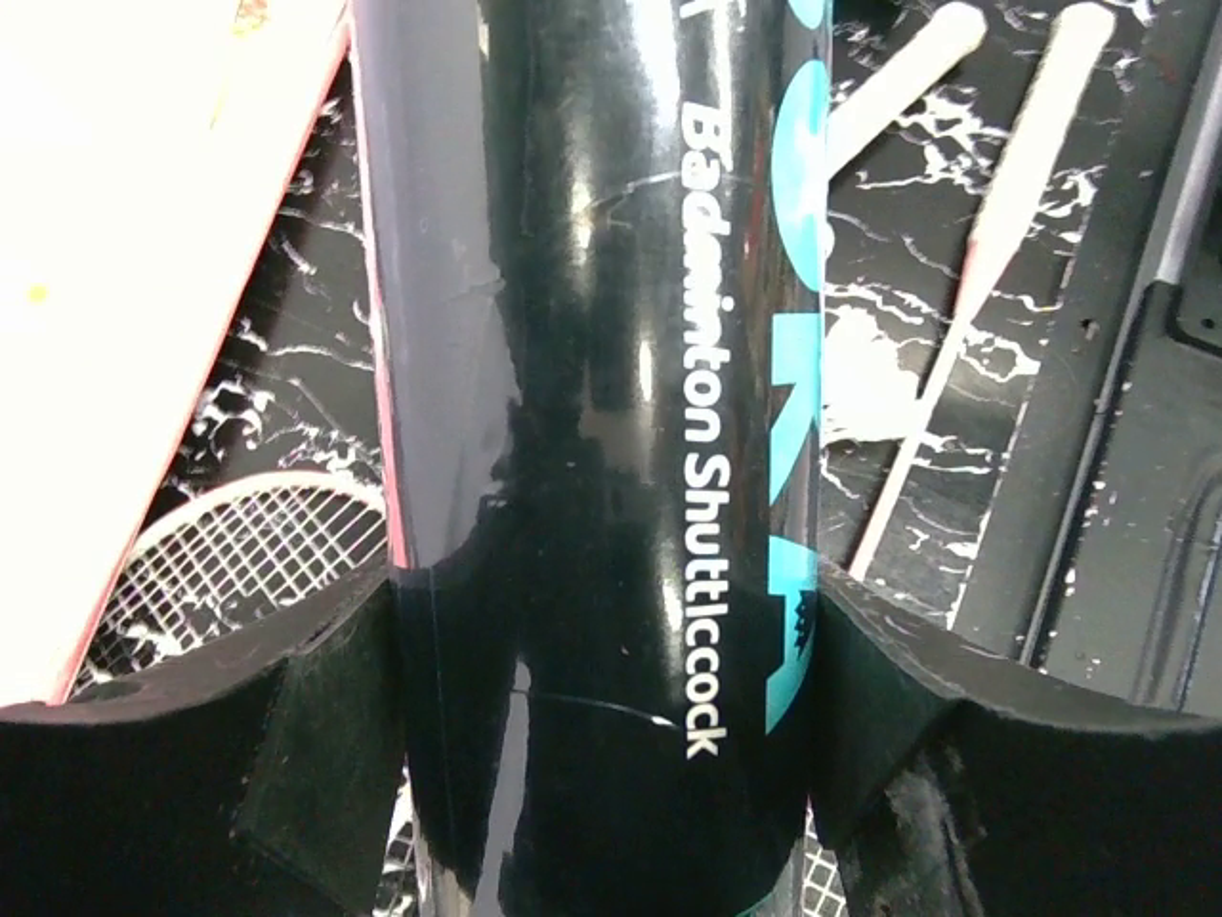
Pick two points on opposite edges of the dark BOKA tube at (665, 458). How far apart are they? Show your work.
Actual span ≈ 5.8 cm
Opposite edges: (386, 458), (818, 458)
Span in pixels = 818 - 386 = 432 px
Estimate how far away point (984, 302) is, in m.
0.393
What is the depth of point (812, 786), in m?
0.125
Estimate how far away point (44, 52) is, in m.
0.413
